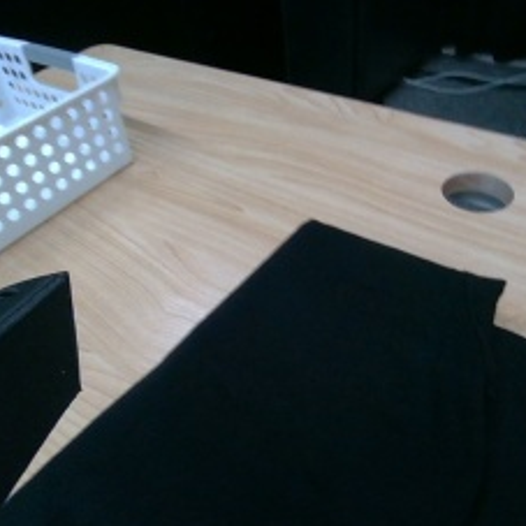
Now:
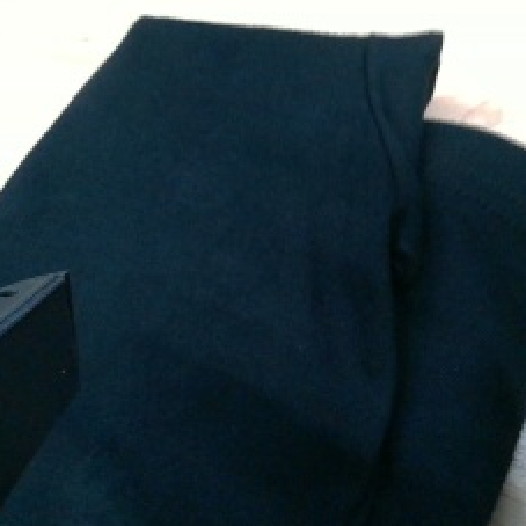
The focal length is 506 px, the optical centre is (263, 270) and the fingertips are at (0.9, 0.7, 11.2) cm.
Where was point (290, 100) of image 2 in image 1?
[417, 298]
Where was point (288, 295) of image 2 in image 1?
[417, 407]
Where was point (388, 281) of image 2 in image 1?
[482, 408]
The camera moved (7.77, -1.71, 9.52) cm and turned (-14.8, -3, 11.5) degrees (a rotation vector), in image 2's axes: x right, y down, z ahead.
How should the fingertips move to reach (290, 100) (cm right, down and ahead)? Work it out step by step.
Same point in image 1: (417, 298)
Lens distortion: small
Corrected for the turn = (417, 298) rotated by (14.8, 3, -11.5) degrees = (440, 130)
Disparity in x = 440 - 290 = 150 px
Pixels from centre = 440 - 263 = 177 px
Depth = (focal length * move right - pixels from centre * move ahead) / disparity = (506 * 7.77 - 177 * 9.52) / 150 = (3931.62 - 1685.04) / 150 = 2246.58 / 150 = 15.0 cm
Right of the camera = (x - centre x) * depth / focal length = (290 - 263) * 15.0 / 506 = 0.8 cm
Down from the camera = (y - centre y) * depth / focal length = (100 - 270) * 15.0 / 506 = -5.0 cm
Offset = (right, down, depth) - fingertips = (0.8, -5.0, 15.0) - (0.9, 0.7, 11.2) = (-0.1, -5.7, 3.8) cm
Between the fingers? no
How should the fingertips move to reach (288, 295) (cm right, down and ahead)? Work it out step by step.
Same point in image 1: (417, 407)
Lens distortion: small
Corrected for the turn = (417, 407) rotated by (14.8, 3, -11.5) degrees = (453, 240)
Disparity in x = 453 - 288 = 165 px
Pixels from centre = 453 - 263 = 190 px
Depth = (focal length * move right - pixels from centre * move ahead) / disparity = (506 * 7.77 - 190 * 9.52) / 165 = (3931.62 - 1808.8) / 165 = 2122.82 / 165 = 12.9 cm
Right of the camera = (x - centre x) * depth / focal length = (288 - 263) * 12.9 / 506 = 0.6 cm
Down from the camera = (y - centre y) * depth / focal length = (295 - 270) * 12.9 / 506 = 0.6 cm
Offset = (right, down, depth) - fingertips = (0.6, 0.6, 12.9) - (0.9, 0.7, 11.2) = (-0.3, -0.1, 1.7) cm
Between the fingers? maybe
